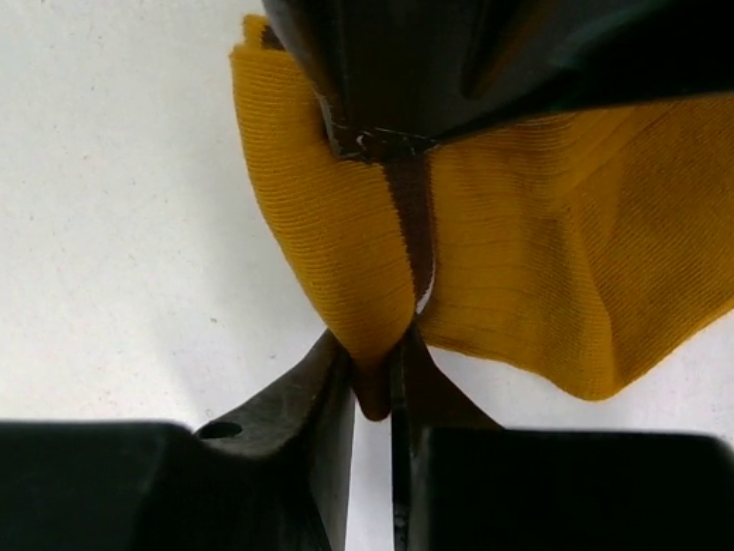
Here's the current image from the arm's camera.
Prompt: Are the camera and the spot at (527, 283) less than 64 mm apart? Yes or no?
Response: No.

Prompt: Are the camera and the spot at (405, 97) less than 100 mm apart? Yes or no?
Response: Yes.

Prompt: Are the camera and the spot at (192, 541) less than 60 mm apart? Yes or no?
Response: Yes.

Prompt: Are the camera and the spot at (509, 289) less than 72 mm apart? Yes or no?
Response: No.

Prompt: Are the camera and the spot at (723, 159) less than 240 mm apart? Yes or no?
Response: Yes.

Prompt: Are the camera and the spot at (190, 145) less than 320 mm apart? Yes or no?
Response: Yes.

Prompt: Estimate how far from the lens the spot at (641, 264) is. Tell me briefly.
Response: 129 mm, roughly.

